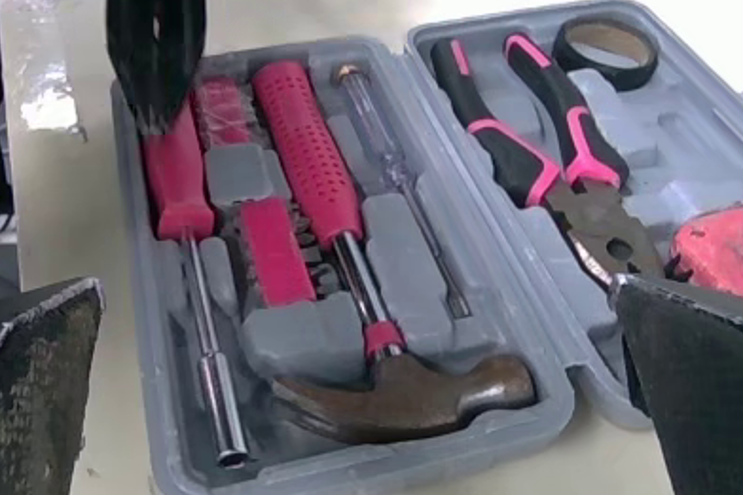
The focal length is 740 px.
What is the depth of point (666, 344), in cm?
8.9
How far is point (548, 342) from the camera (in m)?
0.221
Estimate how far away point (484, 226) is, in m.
0.250
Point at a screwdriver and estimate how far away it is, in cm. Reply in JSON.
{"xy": [175, 152], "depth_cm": 26.9}
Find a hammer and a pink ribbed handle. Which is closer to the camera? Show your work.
Hammer: at (410, 403), depth ≈ 20.8 cm
Pink ribbed handle: at (313, 165), depth ≈ 27.1 cm
Comparison: 20.8 < 27.1
Answer: hammer
